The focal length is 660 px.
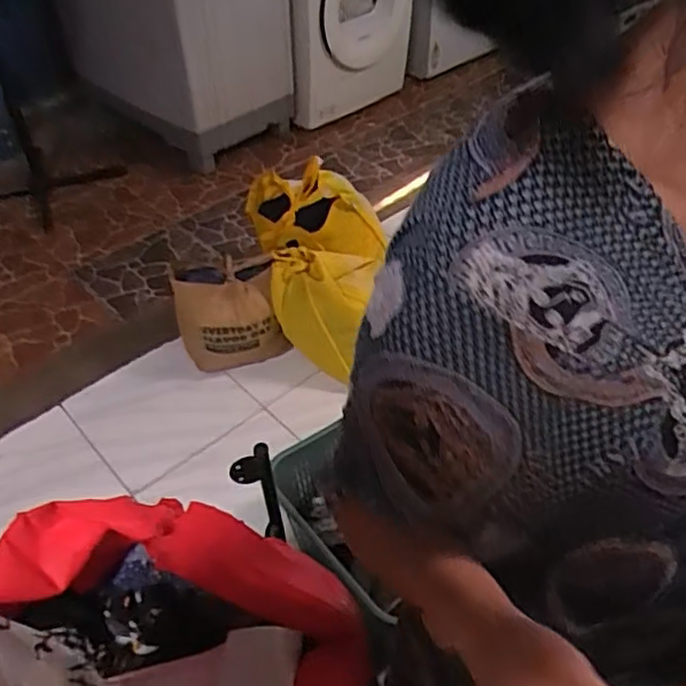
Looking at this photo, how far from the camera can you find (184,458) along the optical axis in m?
1.725

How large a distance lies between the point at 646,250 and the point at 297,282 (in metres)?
1.502

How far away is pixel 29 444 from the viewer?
5.981 feet

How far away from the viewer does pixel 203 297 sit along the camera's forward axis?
1785mm

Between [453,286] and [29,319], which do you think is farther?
[29,319]

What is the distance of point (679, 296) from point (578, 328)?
6.4 centimetres

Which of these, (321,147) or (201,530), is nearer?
(201,530)

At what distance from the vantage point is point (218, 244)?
238.8 centimetres

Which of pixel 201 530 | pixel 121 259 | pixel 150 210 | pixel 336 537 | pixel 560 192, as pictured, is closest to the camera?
pixel 560 192

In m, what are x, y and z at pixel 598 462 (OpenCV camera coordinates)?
(0.141, 0.066, 0.364)

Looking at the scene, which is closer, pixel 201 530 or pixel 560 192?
pixel 560 192

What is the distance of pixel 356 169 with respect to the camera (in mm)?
2800

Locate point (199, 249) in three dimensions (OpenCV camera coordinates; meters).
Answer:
(-0.499, -0.324, 2.281)

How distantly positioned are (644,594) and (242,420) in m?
1.394

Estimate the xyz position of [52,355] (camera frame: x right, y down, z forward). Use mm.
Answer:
(-916, 38, 2073)

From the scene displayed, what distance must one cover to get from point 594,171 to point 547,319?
0.073 metres

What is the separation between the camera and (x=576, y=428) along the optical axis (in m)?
0.355

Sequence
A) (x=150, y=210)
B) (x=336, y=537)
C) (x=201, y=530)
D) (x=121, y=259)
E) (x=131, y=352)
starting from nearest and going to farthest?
(x=201, y=530), (x=336, y=537), (x=131, y=352), (x=121, y=259), (x=150, y=210)

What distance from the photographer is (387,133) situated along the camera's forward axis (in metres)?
2.792

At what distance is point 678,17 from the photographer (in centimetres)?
28.5

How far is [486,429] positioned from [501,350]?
53 mm

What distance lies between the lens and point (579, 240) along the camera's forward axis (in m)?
0.298

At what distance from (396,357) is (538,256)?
93 millimetres
